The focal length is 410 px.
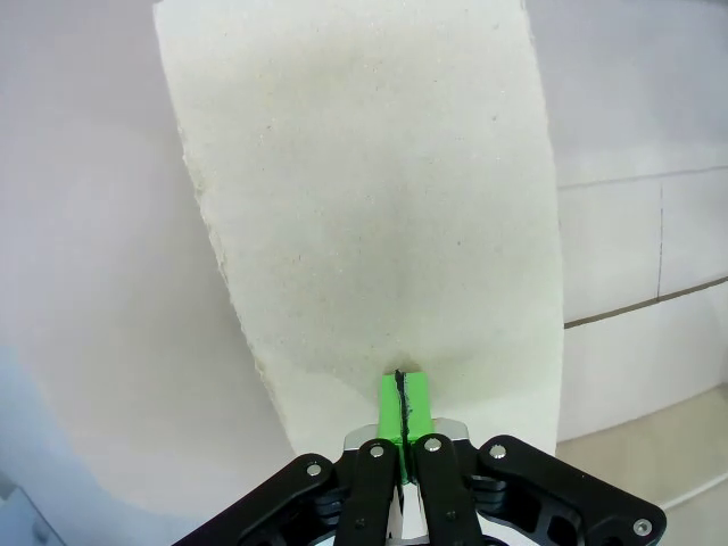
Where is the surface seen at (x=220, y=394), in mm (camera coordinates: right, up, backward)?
(-114, -94, -313)

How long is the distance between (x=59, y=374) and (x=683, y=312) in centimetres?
56.6

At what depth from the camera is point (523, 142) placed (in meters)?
0.122

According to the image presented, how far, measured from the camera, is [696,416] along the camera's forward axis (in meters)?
0.272

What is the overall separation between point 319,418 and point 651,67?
0.929 ft

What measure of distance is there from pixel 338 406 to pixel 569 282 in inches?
7.29

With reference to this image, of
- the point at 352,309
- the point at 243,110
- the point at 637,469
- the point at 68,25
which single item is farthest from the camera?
the point at 637,469

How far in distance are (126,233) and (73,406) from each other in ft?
0.740

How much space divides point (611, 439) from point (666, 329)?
0.107 m

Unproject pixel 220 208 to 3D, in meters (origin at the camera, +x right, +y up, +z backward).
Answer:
(-0.047, 0.023, -0.132)

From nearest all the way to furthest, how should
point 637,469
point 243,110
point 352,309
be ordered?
point 243,110, point 352,309, point 637,469

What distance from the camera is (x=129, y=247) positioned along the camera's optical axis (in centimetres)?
27.0

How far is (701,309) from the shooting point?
25.4 centimetres

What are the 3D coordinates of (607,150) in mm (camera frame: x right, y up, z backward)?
(156, 80, -220)

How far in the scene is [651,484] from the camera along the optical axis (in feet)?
0.776

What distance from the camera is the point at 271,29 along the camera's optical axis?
0.362 ft

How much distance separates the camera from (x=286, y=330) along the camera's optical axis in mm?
146

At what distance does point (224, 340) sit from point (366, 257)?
0.639 ft

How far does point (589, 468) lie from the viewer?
27.5 centimetres

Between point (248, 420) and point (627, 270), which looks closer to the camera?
point (627, 270)

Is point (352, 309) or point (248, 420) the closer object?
point (352, 309)

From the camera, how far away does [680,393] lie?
0.939 ft
